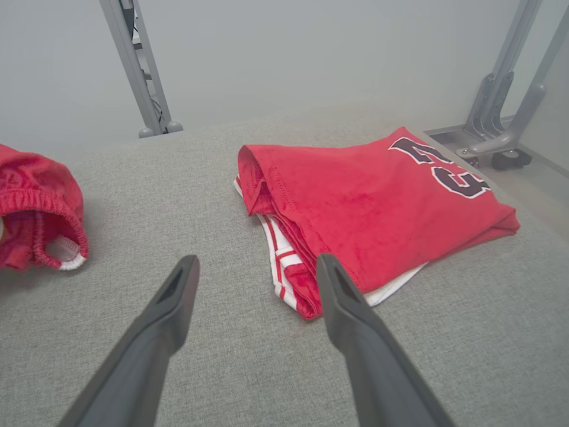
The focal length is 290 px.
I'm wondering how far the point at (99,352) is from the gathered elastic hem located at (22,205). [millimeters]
112 mm
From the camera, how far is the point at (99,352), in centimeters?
18.0 cm
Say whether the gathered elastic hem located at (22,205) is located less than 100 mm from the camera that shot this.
no
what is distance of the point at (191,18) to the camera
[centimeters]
59.9 cm
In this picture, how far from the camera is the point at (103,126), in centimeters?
66.6 cm
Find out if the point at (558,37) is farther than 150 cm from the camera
no
